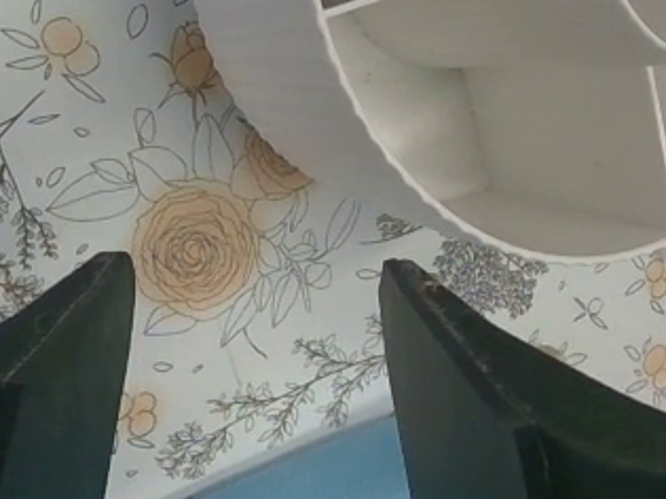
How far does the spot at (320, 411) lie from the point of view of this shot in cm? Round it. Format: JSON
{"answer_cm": 27}

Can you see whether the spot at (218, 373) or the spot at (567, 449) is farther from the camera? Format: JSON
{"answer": "spot at (218, 373)"}

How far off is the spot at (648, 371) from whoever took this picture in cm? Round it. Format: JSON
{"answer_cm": 34}

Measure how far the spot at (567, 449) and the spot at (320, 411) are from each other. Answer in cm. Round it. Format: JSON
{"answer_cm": 21}

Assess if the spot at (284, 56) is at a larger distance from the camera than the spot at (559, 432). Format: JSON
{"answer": true}

